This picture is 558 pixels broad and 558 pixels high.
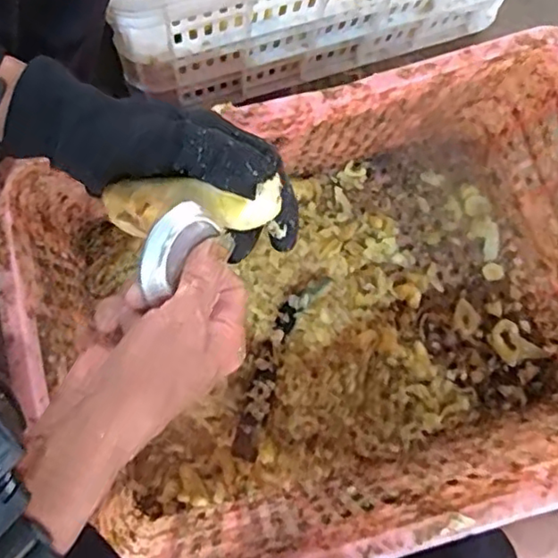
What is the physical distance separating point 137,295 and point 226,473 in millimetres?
416

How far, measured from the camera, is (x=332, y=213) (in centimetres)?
75.7

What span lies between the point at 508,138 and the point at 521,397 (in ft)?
0.950

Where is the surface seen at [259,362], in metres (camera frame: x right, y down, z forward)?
(-0.023, 0.080, 0.667)

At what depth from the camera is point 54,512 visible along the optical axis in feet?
0.924

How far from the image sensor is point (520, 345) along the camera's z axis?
0.752 meters

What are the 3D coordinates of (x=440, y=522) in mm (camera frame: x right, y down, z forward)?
(107, 158, 474)

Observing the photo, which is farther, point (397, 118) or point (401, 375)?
point (401, 375)

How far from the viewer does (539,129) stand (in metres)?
0.611

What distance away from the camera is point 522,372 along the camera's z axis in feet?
2.477

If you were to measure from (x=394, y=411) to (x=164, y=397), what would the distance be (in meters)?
0.458

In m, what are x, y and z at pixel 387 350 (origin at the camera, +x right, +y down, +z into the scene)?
(0.117, 0.072, 0.731)

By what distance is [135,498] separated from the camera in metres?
0.694

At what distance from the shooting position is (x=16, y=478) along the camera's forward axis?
27.2cm

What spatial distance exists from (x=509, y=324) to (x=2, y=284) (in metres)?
0.546

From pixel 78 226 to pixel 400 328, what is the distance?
0.380m

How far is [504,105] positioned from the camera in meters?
0.649

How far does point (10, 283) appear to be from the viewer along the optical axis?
0.468 m

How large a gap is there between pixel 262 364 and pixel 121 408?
0.378 meters
